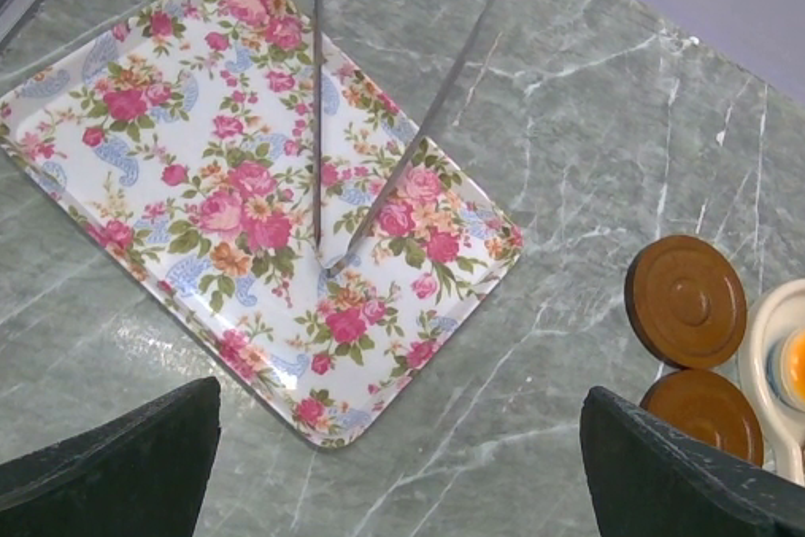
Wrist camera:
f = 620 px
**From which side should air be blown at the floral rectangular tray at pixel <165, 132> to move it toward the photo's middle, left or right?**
left

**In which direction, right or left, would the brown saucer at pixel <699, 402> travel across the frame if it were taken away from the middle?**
right

